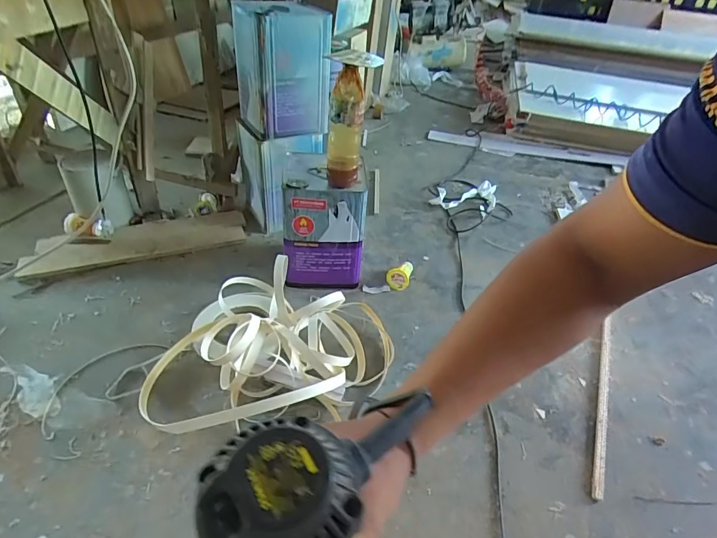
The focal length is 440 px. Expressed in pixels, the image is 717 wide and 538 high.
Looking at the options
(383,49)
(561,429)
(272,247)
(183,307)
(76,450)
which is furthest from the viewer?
(383,49)

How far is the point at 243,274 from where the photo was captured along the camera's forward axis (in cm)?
129.0

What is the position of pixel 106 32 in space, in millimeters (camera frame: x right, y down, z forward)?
(-720, -675, 1246)

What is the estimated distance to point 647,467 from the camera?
0.985 m

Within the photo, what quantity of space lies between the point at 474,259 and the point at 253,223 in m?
0.815

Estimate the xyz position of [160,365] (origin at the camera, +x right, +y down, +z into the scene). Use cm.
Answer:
(-48.2, 23.7, 106.6)

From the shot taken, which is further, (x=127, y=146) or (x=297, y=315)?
(x=127, y=146)

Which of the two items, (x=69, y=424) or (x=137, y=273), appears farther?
(x=137, y=273)

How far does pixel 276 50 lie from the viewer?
1.201 metres

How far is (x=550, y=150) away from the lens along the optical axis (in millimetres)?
2450

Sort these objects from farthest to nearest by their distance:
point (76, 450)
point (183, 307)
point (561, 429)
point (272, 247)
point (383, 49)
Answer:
point (383, 49), point (272, 247), point (183, 307), point (561, 429), point (76, 450)

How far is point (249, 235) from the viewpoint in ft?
5.097

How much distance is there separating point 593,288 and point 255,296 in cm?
107.1

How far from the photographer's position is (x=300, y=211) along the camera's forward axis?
3.903 feet

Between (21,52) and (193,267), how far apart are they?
26.56 inches

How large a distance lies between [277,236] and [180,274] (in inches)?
14.37

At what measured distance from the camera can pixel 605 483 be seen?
0.943m

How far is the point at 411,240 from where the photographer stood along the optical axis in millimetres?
1628

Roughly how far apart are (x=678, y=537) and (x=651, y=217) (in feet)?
3.061

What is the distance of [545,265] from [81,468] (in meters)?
0.978

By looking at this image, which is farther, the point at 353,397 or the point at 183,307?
the point at 183,307

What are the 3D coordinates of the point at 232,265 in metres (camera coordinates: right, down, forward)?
(-0.406, -0.012, 1.408)

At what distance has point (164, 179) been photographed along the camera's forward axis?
1699 mm
